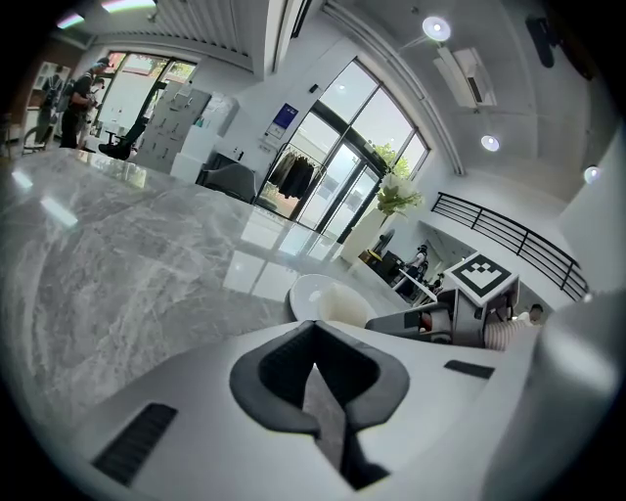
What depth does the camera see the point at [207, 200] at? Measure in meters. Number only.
0.302
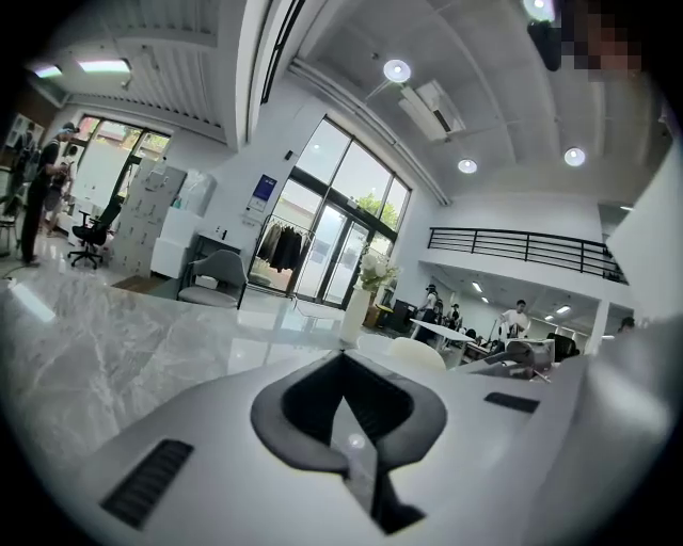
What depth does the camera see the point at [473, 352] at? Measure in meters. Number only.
3.256
